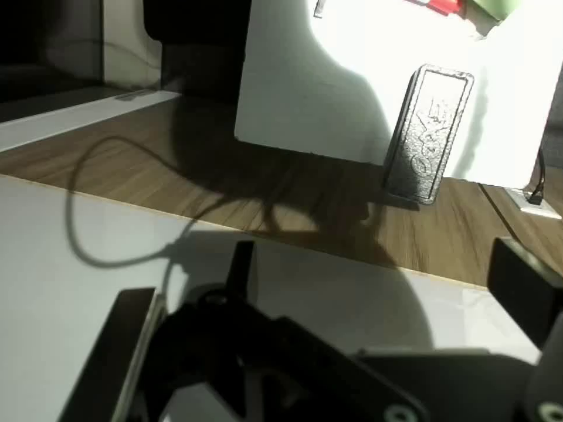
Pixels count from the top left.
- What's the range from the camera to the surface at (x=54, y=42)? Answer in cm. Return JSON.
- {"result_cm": 134.6}
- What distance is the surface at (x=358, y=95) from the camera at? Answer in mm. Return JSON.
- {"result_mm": 434}
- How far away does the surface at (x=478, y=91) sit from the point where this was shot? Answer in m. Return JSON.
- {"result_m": 0.408}
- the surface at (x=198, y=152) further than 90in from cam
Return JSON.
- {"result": false}
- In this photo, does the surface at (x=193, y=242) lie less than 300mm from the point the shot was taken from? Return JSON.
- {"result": false}
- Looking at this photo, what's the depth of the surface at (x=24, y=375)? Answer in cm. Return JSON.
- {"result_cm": 36.8}
